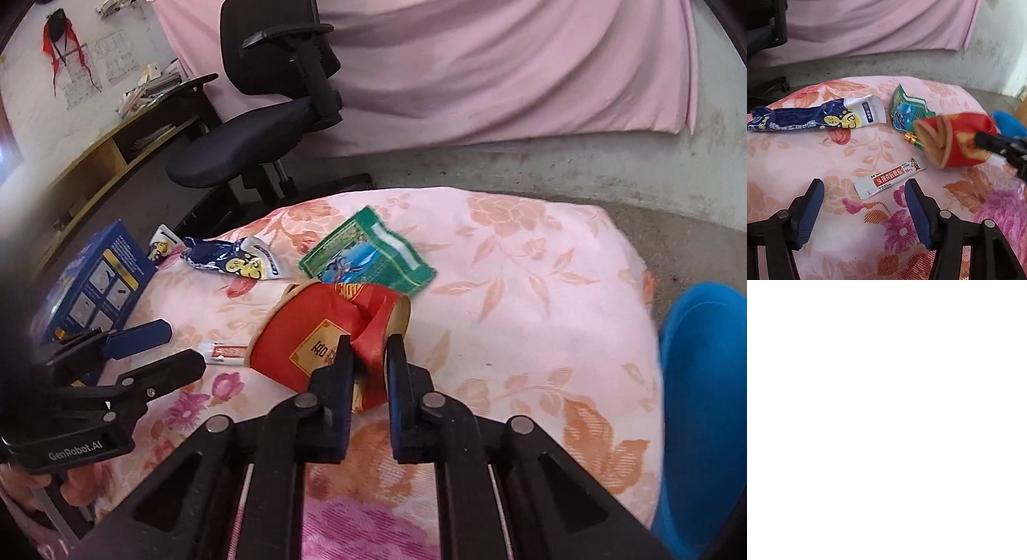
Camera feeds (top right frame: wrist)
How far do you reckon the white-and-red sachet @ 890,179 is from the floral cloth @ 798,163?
In the real scene, the white-and-red sachet @ 890,179 and the floral cloth @ 798,163 are separated by 2.9 inches, point to point.
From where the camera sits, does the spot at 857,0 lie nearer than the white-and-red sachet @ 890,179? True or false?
False.
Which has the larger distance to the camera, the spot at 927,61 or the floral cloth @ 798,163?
Of the spot at 927,61 and the floral cloth @ 798,163, the more distant from the viewpoint is the spot at 927,61.
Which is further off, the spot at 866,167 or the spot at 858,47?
Of the pair the spot at 866,167 and the spot at 858,47, the one farther out is the spot at 858,47.
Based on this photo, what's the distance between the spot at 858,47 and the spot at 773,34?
The actual distance between the spot at 858,47 and the spot at 773,34 is close to 20.2 inches.
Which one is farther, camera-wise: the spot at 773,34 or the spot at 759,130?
Looking at the spot at 773,34 and the spot at 759,130, the one further back is the spot at 773,34.
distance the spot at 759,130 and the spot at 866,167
Measured in 3D, the distance from the spot at 759,130 to the spot at 866,167 is 4.4 inches.
